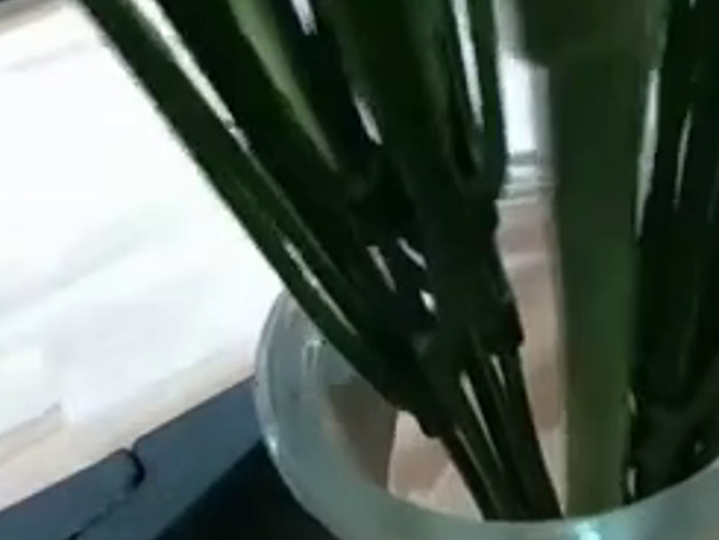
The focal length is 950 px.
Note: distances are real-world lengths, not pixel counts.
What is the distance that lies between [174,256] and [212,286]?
0.079ft

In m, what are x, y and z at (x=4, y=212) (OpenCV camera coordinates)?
(-0.124, -0.021, 0.375)

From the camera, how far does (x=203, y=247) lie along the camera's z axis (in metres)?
0.329

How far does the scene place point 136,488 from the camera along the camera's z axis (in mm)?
72

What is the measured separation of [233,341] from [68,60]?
219 mm

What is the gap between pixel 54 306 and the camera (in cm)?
32.7

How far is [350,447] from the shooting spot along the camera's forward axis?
98 mm

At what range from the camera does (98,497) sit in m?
0.071

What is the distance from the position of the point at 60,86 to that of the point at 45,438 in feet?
0.663

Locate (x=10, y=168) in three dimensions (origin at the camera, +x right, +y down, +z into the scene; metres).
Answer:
(-0.130, -0.040, 0.398)

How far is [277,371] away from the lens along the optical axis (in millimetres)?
94

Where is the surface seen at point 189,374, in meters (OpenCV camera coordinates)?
(-0.046, 0.029, 0.288)

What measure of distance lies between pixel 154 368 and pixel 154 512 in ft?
0.756

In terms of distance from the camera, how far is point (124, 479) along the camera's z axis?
7.4cm

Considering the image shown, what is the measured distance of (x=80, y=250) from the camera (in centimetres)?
34.5

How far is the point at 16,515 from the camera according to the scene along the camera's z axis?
0.070 m
